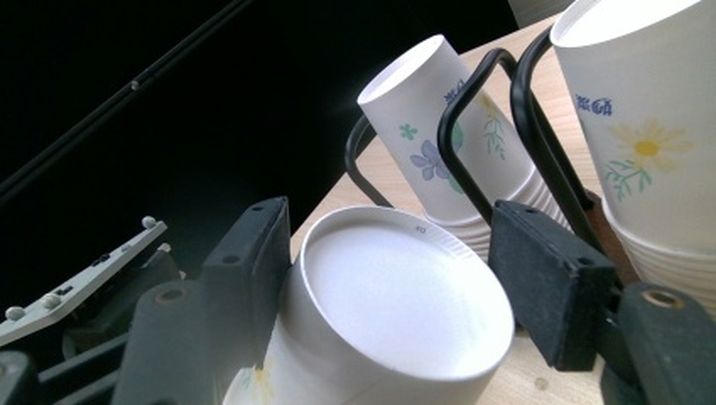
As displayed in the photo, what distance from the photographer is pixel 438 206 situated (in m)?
0.198

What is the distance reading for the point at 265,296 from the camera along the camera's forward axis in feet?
0.246

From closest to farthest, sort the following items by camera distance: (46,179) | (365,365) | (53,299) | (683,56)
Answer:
(365,365)
(683,56)
(53,299)
(46,179)

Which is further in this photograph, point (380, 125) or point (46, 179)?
point (46, 179)

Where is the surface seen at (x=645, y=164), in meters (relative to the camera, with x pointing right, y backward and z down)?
(0.088, -0.111, -0.011)

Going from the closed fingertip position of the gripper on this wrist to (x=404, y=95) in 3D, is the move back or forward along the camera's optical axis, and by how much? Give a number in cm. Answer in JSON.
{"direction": "forward", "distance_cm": 5.3}

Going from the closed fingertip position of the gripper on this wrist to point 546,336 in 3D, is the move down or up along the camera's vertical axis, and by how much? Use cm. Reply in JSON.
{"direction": "down", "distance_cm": 2.2}

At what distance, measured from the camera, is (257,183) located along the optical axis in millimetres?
1124

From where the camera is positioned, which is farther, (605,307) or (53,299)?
(53,299)

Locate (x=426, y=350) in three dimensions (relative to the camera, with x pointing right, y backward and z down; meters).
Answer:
(0.013, -0.071, 0.029)

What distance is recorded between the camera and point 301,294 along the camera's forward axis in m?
0.076

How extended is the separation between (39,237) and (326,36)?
0.958 m

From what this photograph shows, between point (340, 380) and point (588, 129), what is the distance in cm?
11.1

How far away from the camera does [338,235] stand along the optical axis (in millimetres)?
93

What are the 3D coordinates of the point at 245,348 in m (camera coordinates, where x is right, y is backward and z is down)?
(-0.021, -0.069, 0.028)

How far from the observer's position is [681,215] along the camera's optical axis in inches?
4.51

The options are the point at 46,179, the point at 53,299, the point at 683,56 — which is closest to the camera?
the point at 683,56

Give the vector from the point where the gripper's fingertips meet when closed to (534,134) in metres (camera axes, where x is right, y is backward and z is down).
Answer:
(0.050, -0.010, -0.029)

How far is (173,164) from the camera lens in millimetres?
1029

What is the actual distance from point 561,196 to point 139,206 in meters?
1.097

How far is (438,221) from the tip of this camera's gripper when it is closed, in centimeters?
10.3

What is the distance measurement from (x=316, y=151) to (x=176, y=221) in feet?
1.530

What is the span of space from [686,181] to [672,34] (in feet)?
0.145

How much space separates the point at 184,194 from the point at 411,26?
919 mm

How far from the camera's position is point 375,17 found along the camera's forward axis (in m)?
1.213

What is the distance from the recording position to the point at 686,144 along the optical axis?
100mm

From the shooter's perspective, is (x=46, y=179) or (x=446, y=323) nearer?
(x=446, y=323)
